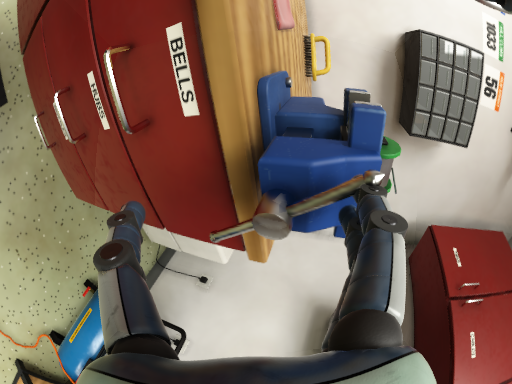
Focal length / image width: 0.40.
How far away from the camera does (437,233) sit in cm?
74.3

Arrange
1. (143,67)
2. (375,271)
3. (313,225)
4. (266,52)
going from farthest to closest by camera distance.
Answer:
(266,52) → (143,67) → (313,225) → (375,271)

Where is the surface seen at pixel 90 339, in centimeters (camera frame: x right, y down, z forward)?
(-66.8, 59.5, 47.8)

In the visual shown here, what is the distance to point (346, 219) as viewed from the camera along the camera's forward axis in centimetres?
12.2

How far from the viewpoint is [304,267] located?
1104mm

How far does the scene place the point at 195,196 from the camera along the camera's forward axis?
1.009 ft

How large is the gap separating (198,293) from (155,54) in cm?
114.5

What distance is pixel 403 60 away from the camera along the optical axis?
0.550 meters

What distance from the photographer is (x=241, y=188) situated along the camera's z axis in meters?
0.250

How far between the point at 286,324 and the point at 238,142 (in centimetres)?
96.1

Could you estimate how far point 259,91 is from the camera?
208 millimetres

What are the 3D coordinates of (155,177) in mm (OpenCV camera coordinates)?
(-168, -24, 315)

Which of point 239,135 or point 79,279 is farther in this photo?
point 79,279

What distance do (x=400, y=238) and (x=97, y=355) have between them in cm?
101.3

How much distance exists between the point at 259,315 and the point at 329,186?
0.982 metres

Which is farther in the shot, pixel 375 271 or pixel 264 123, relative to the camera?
pixel 264 123

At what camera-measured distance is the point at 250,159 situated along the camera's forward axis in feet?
0.729

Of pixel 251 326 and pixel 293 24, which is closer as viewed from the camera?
pixel 293 24

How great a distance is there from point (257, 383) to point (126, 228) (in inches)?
3.80

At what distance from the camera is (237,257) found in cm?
121.9

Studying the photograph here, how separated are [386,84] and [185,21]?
0.827 metres

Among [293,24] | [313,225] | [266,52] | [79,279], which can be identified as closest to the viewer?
[313,225]

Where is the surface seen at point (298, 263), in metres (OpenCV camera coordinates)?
(0.248, 0.417, 1.132)
